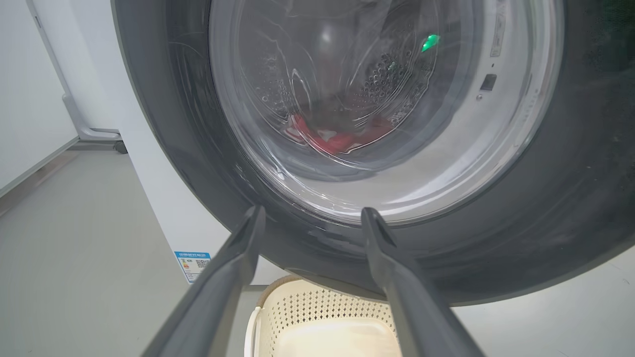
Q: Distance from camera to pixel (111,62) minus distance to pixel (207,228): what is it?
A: about -15.1 centimeters
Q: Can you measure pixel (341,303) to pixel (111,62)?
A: about 47.3 centimeters
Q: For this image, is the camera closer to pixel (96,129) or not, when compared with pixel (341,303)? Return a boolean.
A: false
